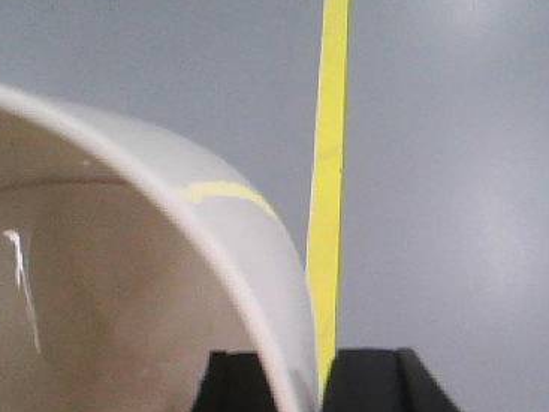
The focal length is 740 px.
am i right that the white bin near 59,318 is further from camera than pixel 331,75
(Y/N) N
which is nearer, pixel 465,252 or pixel 2,44 Pixel 465,252
Depth check: is pixel 56,173 in front of pixel 416,316 from the camera's point of view? (Y/N) Y
Not the pixel distance, the real one: how far is pixel 465,252 from pixel 56,173 in m? Roughly is fine. 1.1 m
How far does the camera sit from pixel 317,246 in m? Roughly is fine. 1.3 m
Guess how far pixel 452,280 is from the lens. (Unit: m) Roughly is fine. 1.2 m
